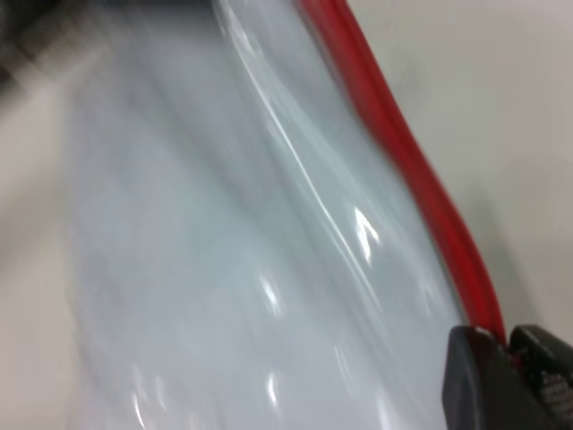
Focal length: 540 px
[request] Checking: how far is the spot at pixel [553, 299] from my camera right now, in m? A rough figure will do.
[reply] 0.16 m.
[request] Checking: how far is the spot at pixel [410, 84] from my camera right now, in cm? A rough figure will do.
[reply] 24 cm.
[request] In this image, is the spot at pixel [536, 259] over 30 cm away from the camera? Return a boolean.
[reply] False
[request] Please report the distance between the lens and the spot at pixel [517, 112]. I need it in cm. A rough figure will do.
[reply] 20 cm.
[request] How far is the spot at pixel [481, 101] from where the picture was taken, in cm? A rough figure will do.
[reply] 21 cm.
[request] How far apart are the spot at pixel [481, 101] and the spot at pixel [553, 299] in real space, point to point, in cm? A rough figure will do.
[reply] 9 cm.
